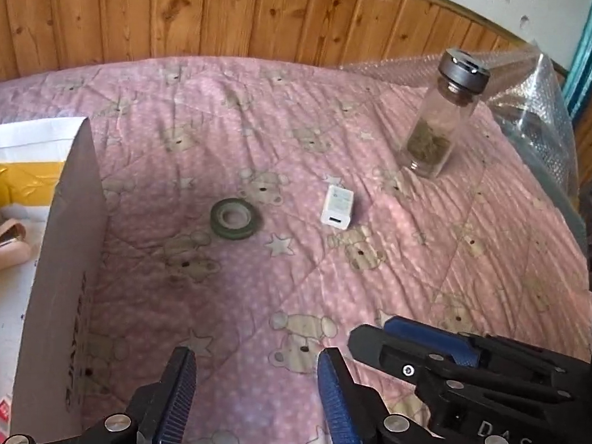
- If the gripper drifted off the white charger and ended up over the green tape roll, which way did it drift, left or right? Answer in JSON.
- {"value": "left"}
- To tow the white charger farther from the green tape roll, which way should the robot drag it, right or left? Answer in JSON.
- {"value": "right"}
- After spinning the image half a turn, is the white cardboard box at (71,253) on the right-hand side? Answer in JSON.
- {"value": "yes"}
